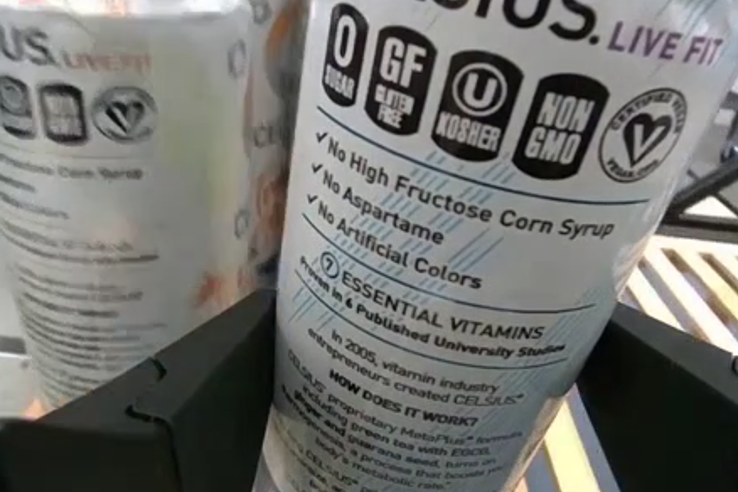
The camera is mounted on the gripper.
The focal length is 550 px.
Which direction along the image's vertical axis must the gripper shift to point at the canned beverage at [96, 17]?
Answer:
up
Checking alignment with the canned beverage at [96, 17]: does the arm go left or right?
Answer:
left
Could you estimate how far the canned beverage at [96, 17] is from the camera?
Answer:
0.092 m
